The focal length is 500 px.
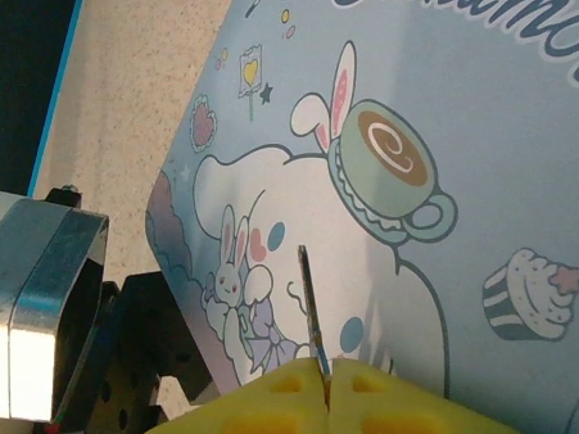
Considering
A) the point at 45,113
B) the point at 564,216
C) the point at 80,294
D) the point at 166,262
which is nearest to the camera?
the point at 564,216

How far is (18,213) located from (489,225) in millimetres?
115

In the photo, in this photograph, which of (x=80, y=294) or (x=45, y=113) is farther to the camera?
(x=45, y=113)

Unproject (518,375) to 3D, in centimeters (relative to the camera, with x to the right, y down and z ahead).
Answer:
(3.5, 2.4, 7.6)

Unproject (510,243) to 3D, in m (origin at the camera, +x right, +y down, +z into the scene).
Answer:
(0.035, 0.004, 0.078)

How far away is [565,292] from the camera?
71 millimetres

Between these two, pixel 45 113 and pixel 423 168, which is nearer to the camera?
pixel 423 168

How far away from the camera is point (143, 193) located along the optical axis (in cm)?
38.4

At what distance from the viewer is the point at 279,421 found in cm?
7.3

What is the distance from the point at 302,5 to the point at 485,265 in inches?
3.36

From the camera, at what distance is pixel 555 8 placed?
76mm

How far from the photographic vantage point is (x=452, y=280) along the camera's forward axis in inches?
3.38

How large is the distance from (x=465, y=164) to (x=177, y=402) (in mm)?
267

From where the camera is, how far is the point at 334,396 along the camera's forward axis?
76mm

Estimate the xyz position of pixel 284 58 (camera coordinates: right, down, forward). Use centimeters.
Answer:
(-0.1, -4.3, 13.4)

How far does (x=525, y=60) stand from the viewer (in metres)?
0.079

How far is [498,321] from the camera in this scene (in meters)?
0.078

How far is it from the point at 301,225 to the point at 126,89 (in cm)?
37.1

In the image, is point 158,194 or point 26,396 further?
point 158,194

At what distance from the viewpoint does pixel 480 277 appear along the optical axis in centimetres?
8.1

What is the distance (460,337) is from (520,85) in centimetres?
4.3

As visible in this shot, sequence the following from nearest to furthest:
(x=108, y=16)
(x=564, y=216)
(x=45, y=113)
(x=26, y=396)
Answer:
(x=564, y=216) < (x=26, y=396) < (x=108, y=16) < (x=45, y=113)

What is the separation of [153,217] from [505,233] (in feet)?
0.452
